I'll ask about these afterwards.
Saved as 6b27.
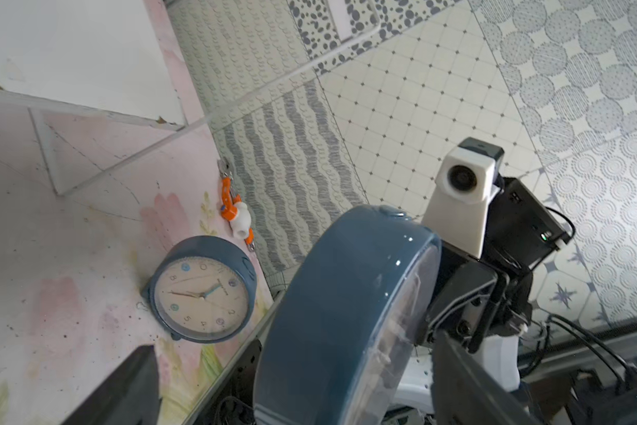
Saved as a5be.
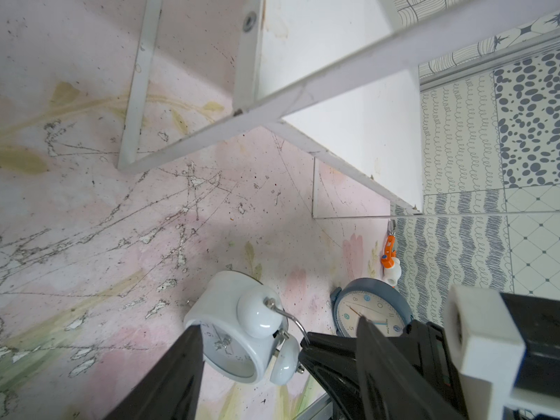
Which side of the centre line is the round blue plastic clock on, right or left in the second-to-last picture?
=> Left
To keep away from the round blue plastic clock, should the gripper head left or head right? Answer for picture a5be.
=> Left
